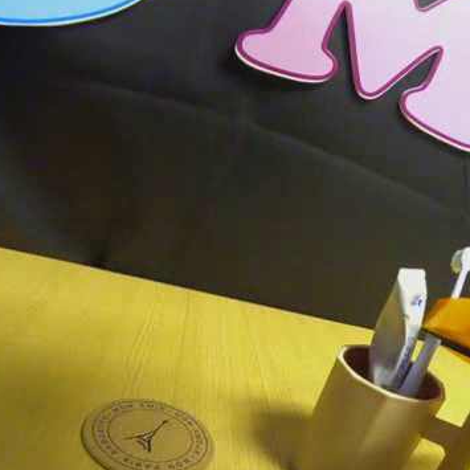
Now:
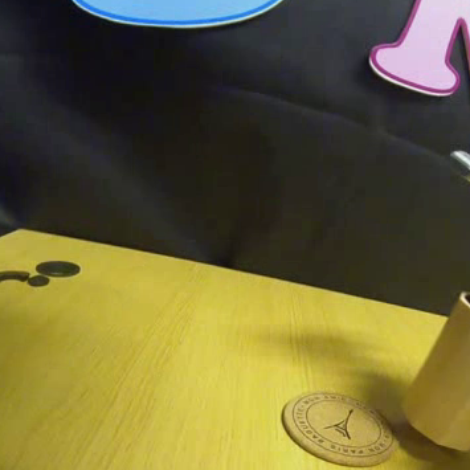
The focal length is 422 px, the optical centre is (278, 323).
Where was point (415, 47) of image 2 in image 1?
[288, 32]
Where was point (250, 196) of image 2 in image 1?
[115, 193]
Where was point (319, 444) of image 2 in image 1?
[112, 456]
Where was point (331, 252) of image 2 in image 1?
[200, 251]
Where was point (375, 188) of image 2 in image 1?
[243, 183]
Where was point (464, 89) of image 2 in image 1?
[342, 75]
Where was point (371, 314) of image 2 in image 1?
[240, 316]
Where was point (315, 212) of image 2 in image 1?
[181, 209]
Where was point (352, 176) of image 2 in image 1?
[218, 171]
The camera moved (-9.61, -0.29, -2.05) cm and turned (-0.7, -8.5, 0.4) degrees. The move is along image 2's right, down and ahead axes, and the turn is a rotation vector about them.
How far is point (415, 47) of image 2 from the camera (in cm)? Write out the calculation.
Same point in image 1: (288, 32)
Lens distortion: too large to triangulate
Depth by eye ≈ 38.0 cm
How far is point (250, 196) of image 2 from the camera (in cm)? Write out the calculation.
Same point in image 1: (115, 193)
Lens distortion: too large to triangulate
Depth by eye ≈ 51.9 cm
